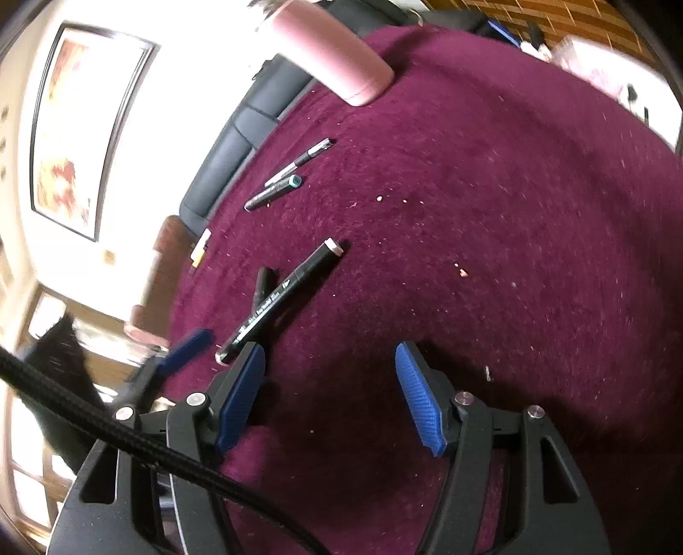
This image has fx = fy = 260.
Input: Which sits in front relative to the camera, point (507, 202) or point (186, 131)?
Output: point (507, 202)
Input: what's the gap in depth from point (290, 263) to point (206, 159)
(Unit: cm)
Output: 114.3
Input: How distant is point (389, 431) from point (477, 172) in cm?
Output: 14.8
